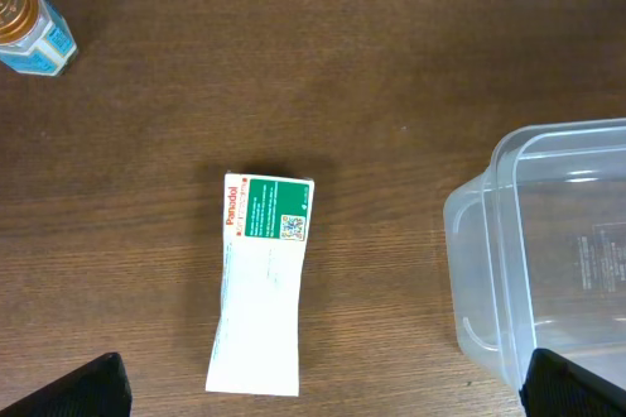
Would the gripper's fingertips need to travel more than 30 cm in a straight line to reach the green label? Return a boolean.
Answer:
False
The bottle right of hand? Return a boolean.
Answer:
False
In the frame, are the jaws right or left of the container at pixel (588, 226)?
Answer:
left
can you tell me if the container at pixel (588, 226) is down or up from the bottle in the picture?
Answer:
down
